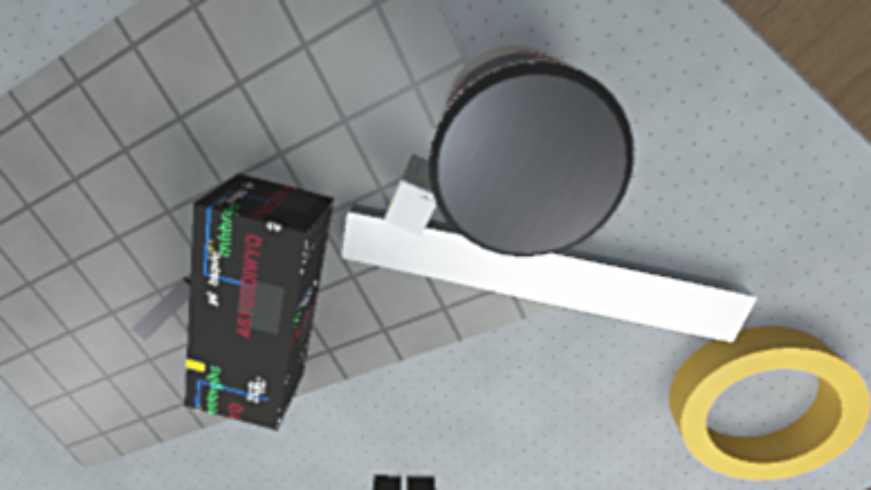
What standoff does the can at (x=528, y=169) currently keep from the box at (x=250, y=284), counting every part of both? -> 7.7 centimeters.
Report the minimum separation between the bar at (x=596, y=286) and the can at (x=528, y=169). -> 3.2 centimeters.
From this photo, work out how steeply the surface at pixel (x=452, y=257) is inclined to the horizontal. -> 0°.
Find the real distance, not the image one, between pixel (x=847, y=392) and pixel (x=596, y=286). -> 16.3 centimeters.
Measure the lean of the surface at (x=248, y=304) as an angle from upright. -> 90°.
